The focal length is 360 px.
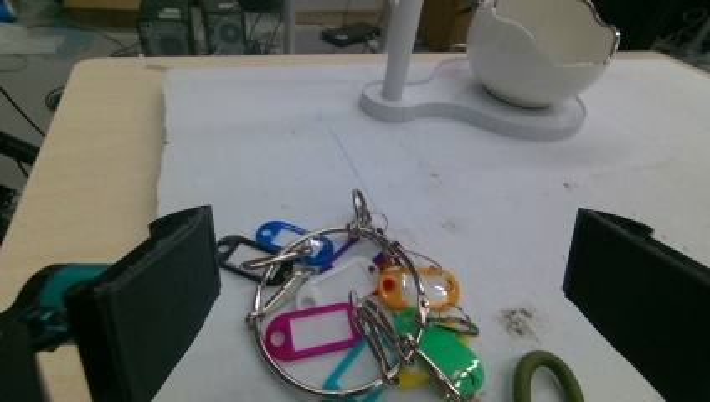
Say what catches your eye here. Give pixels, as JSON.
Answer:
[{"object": "steel ring", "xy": [258, 335]}]

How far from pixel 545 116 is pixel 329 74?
0.750 feet

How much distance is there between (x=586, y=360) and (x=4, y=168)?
1560 millimetres

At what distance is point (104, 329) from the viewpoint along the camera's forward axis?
0.174ft

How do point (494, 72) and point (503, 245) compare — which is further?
point (494, 72)

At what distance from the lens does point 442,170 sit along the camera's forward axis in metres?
0.295

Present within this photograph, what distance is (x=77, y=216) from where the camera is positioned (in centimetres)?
23.1

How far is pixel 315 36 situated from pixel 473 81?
2202 mm

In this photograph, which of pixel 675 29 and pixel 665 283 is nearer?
pixel 665 283

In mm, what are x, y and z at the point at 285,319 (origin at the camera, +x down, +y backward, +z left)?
(56, -172, 33)

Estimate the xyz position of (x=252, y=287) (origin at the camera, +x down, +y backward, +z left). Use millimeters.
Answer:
(45, -191, 54)

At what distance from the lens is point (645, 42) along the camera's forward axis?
125.7cm

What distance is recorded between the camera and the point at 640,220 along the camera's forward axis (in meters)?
0.279

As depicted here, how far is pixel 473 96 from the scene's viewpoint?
374 mm

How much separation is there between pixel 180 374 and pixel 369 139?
0.222 metres

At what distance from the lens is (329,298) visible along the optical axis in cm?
18.5

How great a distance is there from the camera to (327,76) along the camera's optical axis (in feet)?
1.303

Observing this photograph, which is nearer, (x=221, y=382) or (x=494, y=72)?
(x=221, y=382)
